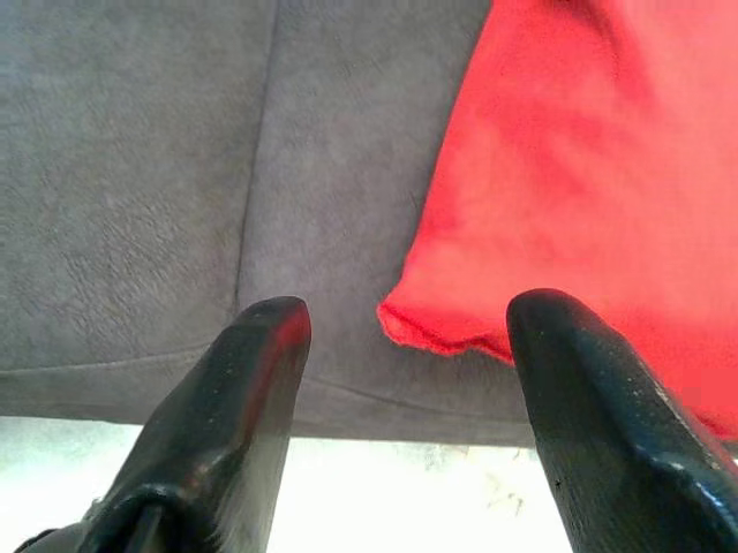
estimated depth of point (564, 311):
8.4 centimetres.
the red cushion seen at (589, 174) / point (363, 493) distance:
57.2 centimetres.
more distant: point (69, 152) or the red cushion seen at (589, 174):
Point (69, 152).
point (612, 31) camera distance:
23.2 centimetres.
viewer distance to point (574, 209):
21.4 centimetres.
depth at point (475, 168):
24.6 centimetres.
